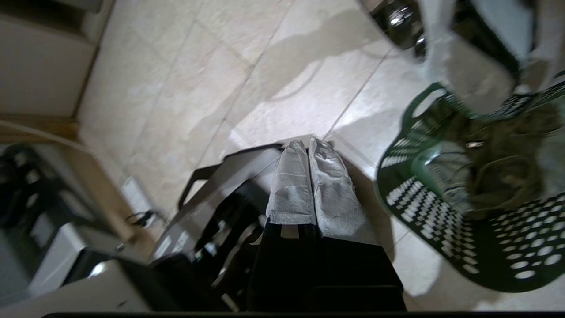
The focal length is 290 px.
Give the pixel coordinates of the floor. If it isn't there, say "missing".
<198, 88>
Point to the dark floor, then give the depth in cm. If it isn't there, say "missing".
missing
